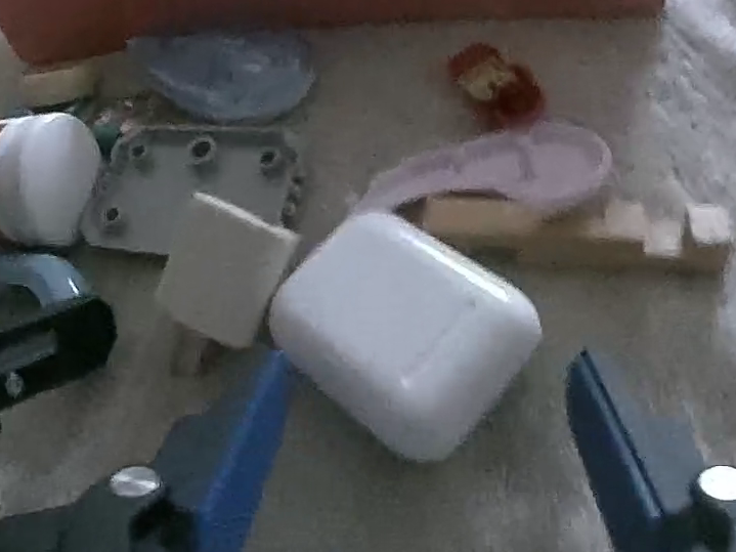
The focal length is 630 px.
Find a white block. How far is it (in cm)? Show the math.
Location: (400, 328)
Opposite edges: (338, 402), (465, 256)
Apparent size = √((465 − 338)² + (402 − 256)²) = 194 px
Real size ≈ 4.1 cm
Distance = focal length × real size / apparent size = 630 × 4.1 / 194 = 13.3 cm
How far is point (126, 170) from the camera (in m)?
0.181
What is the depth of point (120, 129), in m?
0.191
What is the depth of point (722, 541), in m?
0.064
